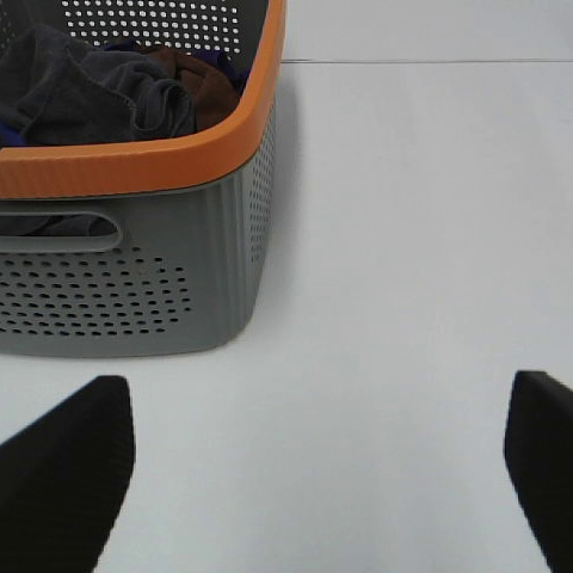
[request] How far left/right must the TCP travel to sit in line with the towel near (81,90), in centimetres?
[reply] Left: 17.2 cm
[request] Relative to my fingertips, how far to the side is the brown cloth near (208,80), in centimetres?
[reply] Left: 8.8 cm
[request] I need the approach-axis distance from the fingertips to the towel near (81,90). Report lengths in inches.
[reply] 14.2 in
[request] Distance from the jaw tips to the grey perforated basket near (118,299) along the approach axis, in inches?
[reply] 9.1 in
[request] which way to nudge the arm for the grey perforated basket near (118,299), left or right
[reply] Left
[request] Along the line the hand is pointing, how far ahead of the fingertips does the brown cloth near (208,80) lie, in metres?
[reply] 0.423 m
